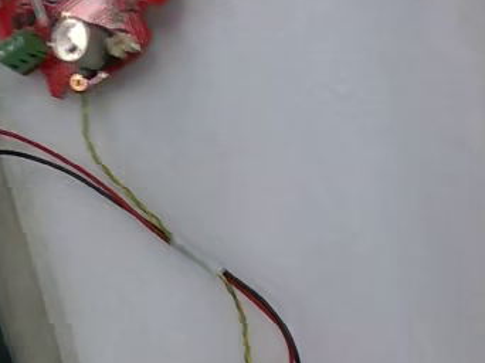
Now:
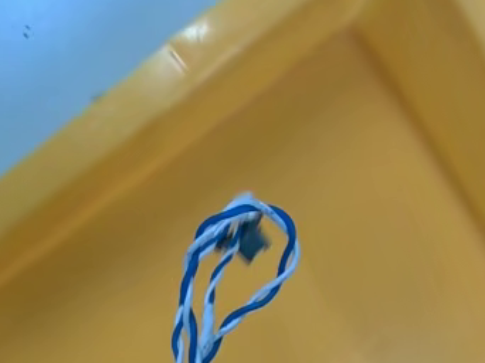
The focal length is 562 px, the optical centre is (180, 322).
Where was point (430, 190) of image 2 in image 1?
out of view
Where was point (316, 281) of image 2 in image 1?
out of view
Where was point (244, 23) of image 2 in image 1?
out of view
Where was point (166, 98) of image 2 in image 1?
out of view
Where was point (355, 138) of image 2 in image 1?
out of view
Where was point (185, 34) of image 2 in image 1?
out of view
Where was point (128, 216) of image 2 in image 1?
out of view
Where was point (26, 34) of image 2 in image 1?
out of view
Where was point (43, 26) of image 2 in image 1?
out of view
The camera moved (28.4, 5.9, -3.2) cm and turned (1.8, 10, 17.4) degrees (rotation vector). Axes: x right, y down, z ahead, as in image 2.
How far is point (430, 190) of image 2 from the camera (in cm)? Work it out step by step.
Match in image 1: out of view, so can't triangulate
Depth by eye ≈ 23.7 cm
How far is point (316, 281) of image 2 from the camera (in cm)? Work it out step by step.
Match in image 1: out of view, so can't triangulate
Depth by eye ≈ 24.7 cm
